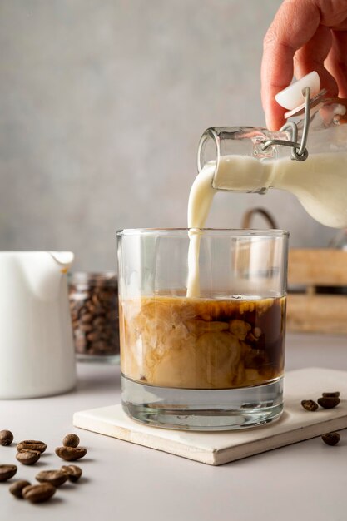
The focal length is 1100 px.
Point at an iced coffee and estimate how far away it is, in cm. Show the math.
Position in the image: (201, 340)
Opposite edges: (121, 340), (283, 342)
Apparent size = √((283 - 121)² + (342 - 340)²) = 162 px
Actual size ≈ 7.3 cm
Distance = focal length × actual size / apparent size = 1100 × 7.3 / 162 = 49.6 cm
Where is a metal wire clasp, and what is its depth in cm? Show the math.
Position in the image: (294, 133)
Opposite edges: (291, 157), (309, 88)
Apparent size = √((309 - 291)² + (157 - 88)²) = 71 px
Actual size ≈ 3.3 cm
Distance = focal length × actual size / apparent size = 1100 × 3.3 / 71 = 51.1 cm
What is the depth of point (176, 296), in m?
0.499
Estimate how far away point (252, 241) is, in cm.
50.6
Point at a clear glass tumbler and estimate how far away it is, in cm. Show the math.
Position in the image: (202, 329)
Opposite edges: (200, 230), (204, 429)
Apparent size = √((204 - 200)² + (429 - 230)²) = 199 px
Actual size ≈ 9.0 cm
Distance = focal length × actual size / apparent size = 1100 × 9.0 / 199 = 49.7 cm
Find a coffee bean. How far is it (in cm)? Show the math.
Position in the image: (38, 493)
Opposite edges: (22, 495), (56, 489)
Apparent size = √((56 - 22)² + (495 - 489)²) = 35 px
Actual size ≈ 1.3 cm
Distance = focal length × actual size / apparent size = 1100 × 1.3 / 35 = 40.9 cm
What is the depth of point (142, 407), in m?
0.504
